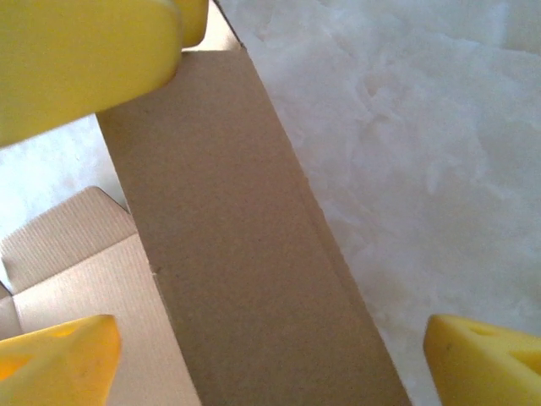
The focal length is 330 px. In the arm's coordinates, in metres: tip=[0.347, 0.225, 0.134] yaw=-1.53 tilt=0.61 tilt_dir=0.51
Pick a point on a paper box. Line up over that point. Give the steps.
Paper box: at (246, 255)
Where the gripper would land: (272, 332)
Gap right in the picture: about 0.003 m
Gap up in the picture: about 0.023 m
Picture right, in the arm's axes = (cos(yaw), sin(yaw)) = (cos(-1.53), sin(-1.53)) = (0.041, -0.999)
Picture up, in the arm's axes = (-sin(yaw), cos(yaw)) = (0.999, 0.041)
Move = gap right * picture right + gap up * picture up = 0.003 * (0.041, -0.999) + 0.023 * (0.999, 0.041) = (0.023, -0.002) m
New position = tip + move = (0.347, 0.225) + (0.023, -0.002) = (0.370, 0.223) m
Distance to move = sqrt(0.023^2 + (-0.002)^2) = 0.023 m
Already lined up (within 0.02 m)? 0.023 >= 0.02, so no
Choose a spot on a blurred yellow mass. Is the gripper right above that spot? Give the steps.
Blurred yellow mass: at (85, 59)
Where the gripper would land: (272, 332)
Gap right in the picture: about -0.018 m
Gap up in the picture: about 0.057 m
Picture right, in the arm's axes = (cos(yaw), sin(yaw)) = (cos(-1.53), sin(-1.53)) = (0.041, -0.999)
Picture up, in the arm's axes = (-sin(yaw), cos(yaw)) = (0.999, 0.041)
Move = gap right * picture right + gap up * picture up = -0.018 * (0.041, -0.999) + 0.057 * (0.999, 0.041) = (0.056, 0.020) m
New position = tip + move = (0.347, 0.225) + (0.056, 0.020) = (0.403, 0.245) m
Distance to move = sqrt(0.056^2 + 0.020^2) = 0.059 m
Lined up (within 0.02 m)? 0.059 >= 0.02, so no
